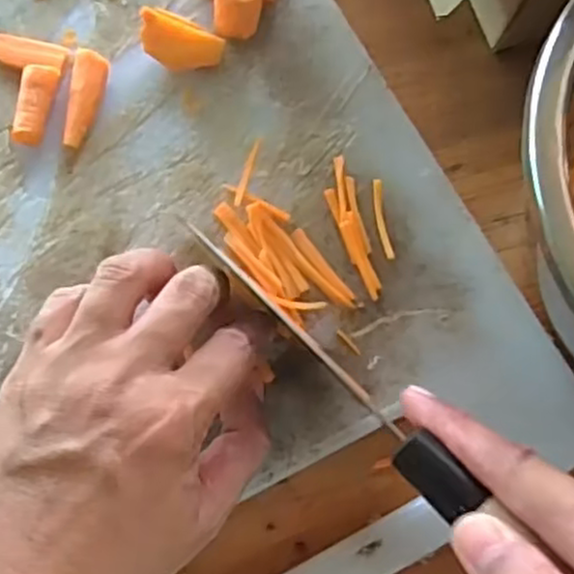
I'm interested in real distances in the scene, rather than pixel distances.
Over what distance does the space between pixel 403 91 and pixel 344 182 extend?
0.231 ft

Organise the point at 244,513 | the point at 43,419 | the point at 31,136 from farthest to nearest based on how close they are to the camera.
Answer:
the point at 31,136 > the point at 244,513 > the point at 43,419

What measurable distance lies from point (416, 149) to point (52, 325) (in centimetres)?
18.8

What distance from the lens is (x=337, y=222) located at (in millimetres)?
340

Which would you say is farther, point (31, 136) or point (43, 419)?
point (31, 136)

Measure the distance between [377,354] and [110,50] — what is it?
196 millimetres

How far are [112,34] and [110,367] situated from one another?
7.58 inches

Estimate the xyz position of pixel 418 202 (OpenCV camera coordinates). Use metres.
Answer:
(0.061, -0.039, 0.347)

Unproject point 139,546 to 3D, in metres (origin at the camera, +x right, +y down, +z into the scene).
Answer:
(-0.049, 0.086, 0.243)

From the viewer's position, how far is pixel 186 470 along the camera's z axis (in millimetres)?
253

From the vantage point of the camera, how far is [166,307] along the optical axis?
26.5cm

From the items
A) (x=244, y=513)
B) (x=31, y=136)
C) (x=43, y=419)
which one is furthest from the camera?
(x=31, y=136)

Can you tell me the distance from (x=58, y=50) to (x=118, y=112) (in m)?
0.043

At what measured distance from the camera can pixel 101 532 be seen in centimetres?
23.8

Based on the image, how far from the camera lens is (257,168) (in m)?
0.347

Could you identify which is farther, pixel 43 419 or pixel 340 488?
pixel 340 488

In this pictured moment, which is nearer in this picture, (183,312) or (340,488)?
(183,312)

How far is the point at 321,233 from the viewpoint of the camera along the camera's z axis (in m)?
0.340

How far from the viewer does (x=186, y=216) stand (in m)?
0.337

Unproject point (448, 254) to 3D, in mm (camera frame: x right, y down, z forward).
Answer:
(74, -15, 339)

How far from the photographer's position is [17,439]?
250 millimetres

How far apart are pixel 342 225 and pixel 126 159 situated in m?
0.106

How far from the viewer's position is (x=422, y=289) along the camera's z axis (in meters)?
0.334
